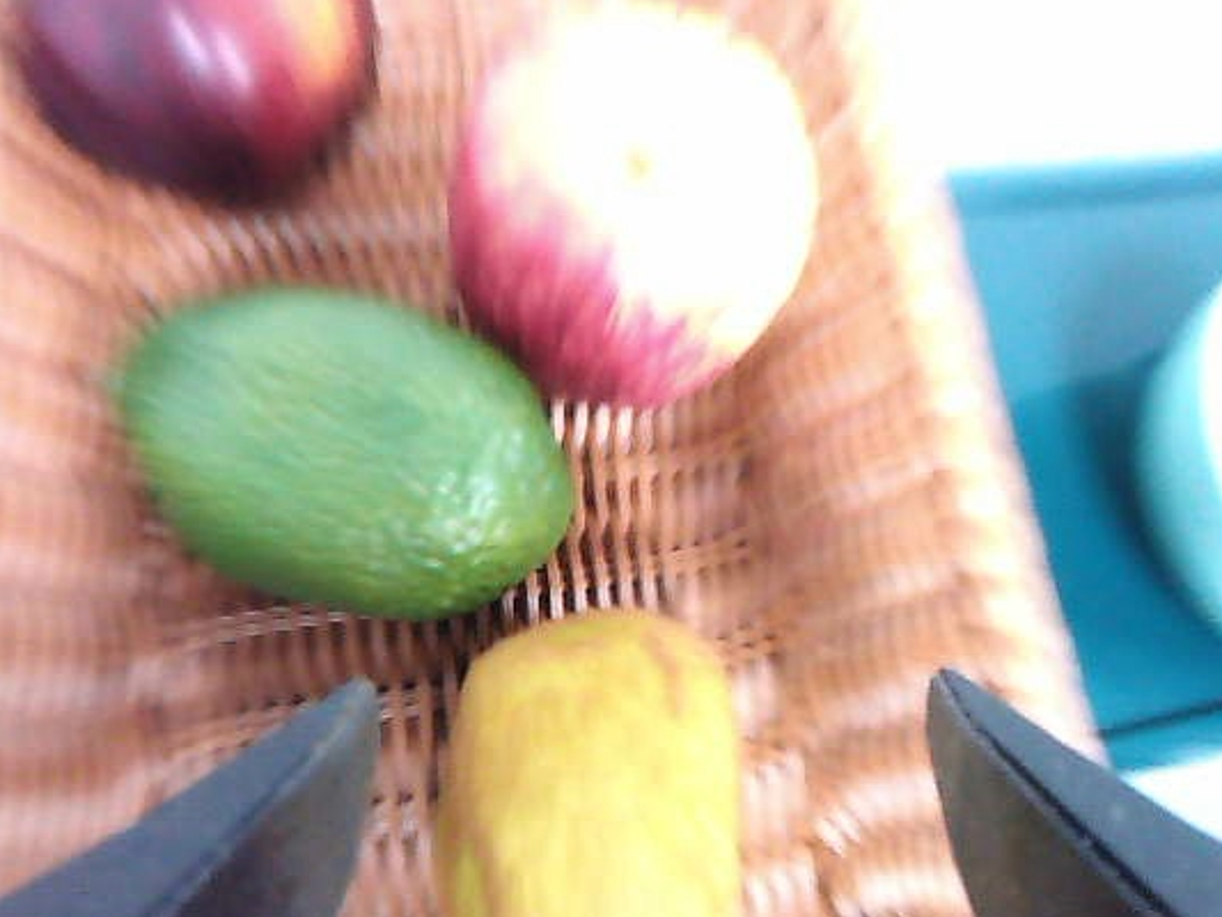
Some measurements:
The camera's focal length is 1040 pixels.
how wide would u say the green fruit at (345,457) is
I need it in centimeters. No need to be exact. 6 centimeters.
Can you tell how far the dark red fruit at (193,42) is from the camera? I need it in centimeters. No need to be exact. 19 centimeters.
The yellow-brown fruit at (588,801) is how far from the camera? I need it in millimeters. 169 millimeters.
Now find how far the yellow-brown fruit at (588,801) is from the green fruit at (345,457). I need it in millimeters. 71 millimeters.
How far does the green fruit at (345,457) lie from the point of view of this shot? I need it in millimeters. 178 millimeters.
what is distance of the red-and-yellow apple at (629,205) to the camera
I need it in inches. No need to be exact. 7 inches.
